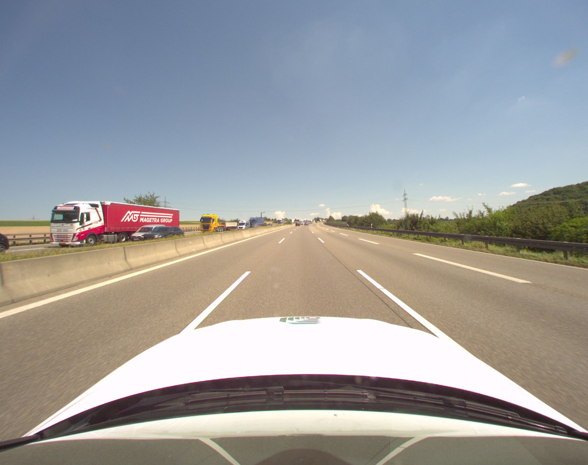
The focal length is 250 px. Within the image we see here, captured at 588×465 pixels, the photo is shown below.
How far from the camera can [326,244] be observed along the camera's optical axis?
18.0 metres

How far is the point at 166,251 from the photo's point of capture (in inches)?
447

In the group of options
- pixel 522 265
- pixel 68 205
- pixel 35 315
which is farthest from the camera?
pixel 68 205

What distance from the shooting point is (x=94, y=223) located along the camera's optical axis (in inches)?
872

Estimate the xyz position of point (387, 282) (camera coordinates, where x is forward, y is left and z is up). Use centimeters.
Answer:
(659, -245, -127)

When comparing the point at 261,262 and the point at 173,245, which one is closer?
the point at 261,262

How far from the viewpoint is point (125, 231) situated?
85.1 ft

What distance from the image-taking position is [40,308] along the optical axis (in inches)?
191

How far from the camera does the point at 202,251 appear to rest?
14673 millimetres

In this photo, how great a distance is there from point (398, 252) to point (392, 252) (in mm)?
312

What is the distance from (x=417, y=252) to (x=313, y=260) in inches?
222

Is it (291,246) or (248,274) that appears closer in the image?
(248,274)

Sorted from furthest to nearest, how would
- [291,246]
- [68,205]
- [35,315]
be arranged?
1. [68,205]
2. [291,246]
3. [35,315]

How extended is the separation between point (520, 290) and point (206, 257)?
436 inches

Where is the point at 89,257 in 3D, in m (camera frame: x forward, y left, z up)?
(7.30, 5.85, -0.71)

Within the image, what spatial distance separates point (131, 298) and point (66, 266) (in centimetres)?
278

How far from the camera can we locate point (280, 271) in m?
8.06

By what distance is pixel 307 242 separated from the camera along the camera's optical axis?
65.2 ft

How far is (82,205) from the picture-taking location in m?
21.1

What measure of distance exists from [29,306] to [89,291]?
1134mm

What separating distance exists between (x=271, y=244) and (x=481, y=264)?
1306cm

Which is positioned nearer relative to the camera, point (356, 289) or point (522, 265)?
point (356, 289)

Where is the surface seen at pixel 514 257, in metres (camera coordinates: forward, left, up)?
(10.66, -9.39, -1.03)
